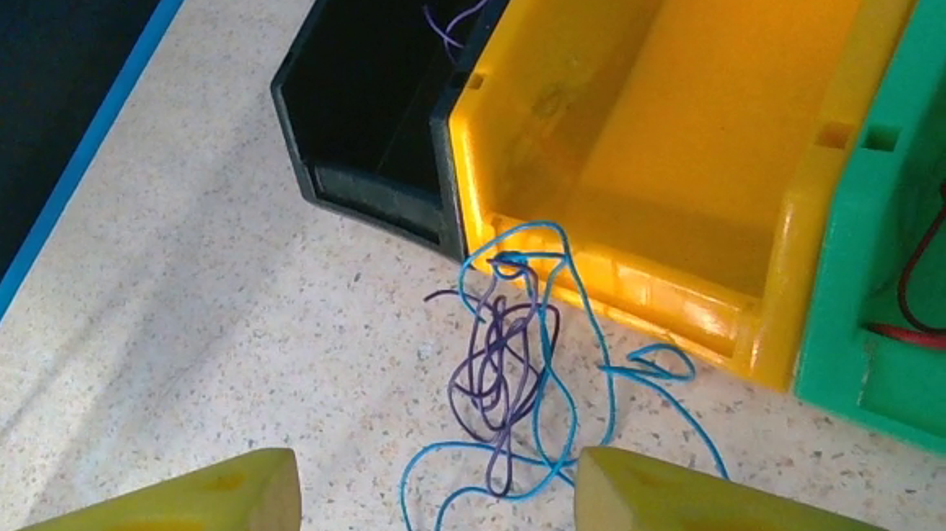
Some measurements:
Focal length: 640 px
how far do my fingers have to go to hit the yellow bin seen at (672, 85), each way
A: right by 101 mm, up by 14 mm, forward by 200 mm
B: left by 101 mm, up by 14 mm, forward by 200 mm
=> A
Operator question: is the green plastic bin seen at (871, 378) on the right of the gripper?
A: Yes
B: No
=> A
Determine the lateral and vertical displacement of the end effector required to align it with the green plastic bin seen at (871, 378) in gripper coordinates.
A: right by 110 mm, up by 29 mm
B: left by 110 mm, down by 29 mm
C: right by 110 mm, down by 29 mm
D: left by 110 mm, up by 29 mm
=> C
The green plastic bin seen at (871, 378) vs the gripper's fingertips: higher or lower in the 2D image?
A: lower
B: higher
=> B
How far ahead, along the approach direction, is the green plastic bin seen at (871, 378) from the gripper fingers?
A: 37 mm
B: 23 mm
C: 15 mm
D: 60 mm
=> D
